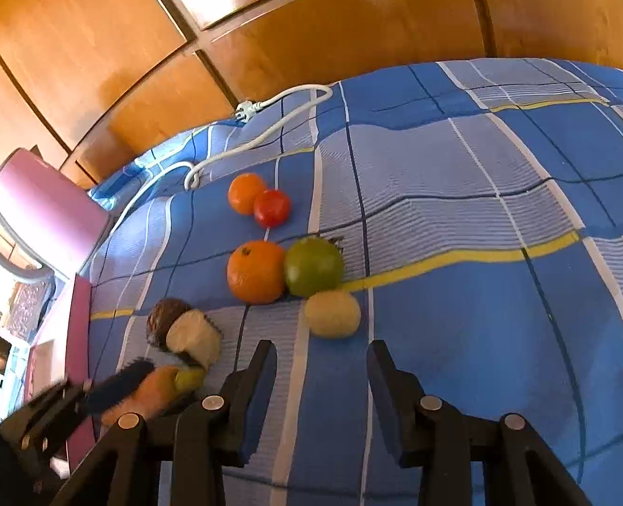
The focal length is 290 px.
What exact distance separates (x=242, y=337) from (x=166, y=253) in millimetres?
151

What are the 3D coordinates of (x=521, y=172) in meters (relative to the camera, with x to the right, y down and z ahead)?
(0.141, -0.057, 0.153)

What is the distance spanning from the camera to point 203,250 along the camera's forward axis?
9.47 inches

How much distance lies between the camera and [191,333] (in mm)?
155

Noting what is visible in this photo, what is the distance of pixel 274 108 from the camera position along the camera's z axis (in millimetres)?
334

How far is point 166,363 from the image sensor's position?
177 mm

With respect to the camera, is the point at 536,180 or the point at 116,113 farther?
the point at 116,113

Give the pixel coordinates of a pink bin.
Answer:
[40, 215]

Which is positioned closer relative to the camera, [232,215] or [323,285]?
[323,285]

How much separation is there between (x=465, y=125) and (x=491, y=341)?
183 mm

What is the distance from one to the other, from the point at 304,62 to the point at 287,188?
0.753 feet

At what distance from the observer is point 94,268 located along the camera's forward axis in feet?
1.066

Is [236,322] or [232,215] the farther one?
[232,215]

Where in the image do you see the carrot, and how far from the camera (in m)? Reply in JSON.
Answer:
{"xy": [153, 391], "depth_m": 0.126}

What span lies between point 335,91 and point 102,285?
370 millimetres

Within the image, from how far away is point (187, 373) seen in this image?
142 millimetres

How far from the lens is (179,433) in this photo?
0.060 m

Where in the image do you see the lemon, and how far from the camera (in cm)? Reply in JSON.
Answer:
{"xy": [332, 314], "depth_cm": 13.4}

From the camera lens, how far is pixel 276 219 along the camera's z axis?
0.213m

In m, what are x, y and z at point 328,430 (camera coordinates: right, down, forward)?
(0.007, 0.080, 0.113)
